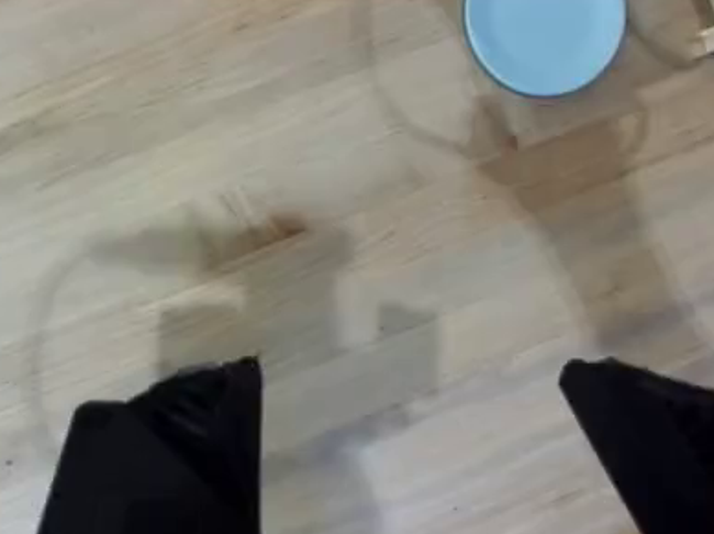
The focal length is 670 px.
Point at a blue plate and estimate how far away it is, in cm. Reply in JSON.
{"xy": [546, 33], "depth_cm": 47.0}
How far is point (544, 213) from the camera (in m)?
0.481
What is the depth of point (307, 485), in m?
0.476
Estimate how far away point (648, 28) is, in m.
0.481
